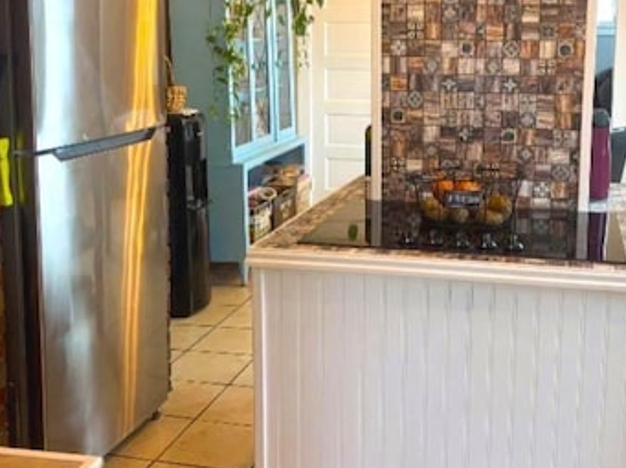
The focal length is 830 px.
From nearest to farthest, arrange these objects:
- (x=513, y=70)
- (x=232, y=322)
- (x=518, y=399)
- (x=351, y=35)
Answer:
(x=518, y=399) → (x=513, y=70) → (x=232, y=322) → (x=351, y=35)

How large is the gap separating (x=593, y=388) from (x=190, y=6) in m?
3.05

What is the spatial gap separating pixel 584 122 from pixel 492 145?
0.26 m

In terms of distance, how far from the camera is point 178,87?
408 centimetres

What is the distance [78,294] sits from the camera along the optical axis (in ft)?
8.71

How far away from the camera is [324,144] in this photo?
21.0ft

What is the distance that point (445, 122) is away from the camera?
7.65 feet

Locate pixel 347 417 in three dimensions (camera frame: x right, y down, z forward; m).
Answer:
(0.09, 0.43, 1.99)

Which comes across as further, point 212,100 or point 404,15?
point 212,100

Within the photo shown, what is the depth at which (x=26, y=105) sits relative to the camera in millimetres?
2350

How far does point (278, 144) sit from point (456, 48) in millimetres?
2785

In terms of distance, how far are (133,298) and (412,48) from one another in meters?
1.32

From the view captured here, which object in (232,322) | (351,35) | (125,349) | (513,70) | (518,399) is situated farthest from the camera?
(351,35)

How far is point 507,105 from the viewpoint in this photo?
2265 millimetres

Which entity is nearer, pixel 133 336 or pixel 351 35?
pixel 133 336

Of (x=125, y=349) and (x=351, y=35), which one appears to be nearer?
(x=125, y=349)

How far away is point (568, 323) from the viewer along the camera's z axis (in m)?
1.79

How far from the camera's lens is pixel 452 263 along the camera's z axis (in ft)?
5.96

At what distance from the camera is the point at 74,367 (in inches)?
106

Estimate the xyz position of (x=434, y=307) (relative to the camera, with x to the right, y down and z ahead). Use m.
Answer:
(0.28, 0.16, 1.87)

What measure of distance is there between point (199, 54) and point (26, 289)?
2020mm

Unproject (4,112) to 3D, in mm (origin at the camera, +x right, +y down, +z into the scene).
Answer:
(-847, -340, 2368)

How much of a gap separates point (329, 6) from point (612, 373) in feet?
15.7
